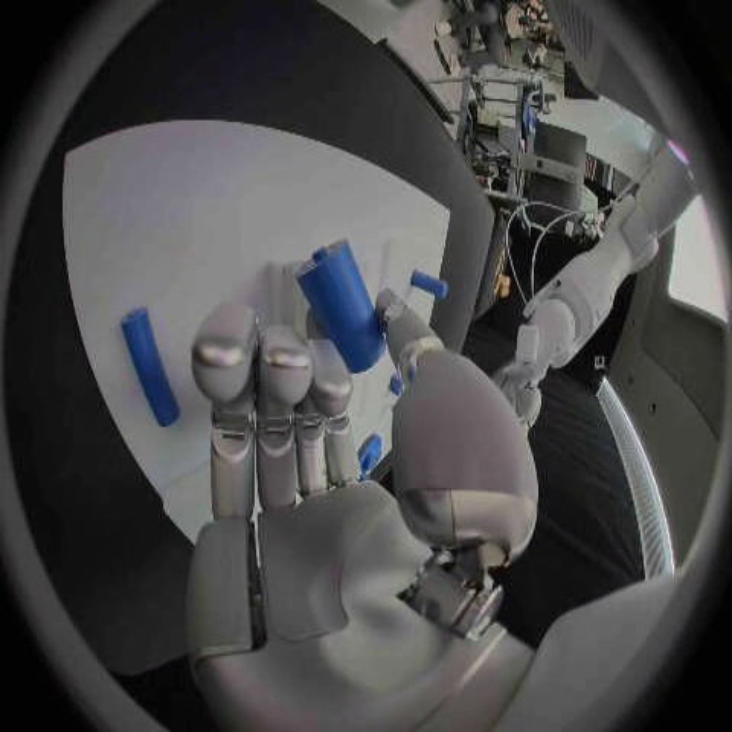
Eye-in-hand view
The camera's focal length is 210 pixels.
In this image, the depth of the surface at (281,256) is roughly 12 cm.
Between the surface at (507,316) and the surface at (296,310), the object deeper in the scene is the surface at (507,316).
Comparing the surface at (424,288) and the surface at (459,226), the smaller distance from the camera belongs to the surface at (424,288).
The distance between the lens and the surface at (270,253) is 11 cm.
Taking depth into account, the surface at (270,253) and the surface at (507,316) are 304 cm apart.
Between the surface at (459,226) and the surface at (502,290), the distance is 191 cm.
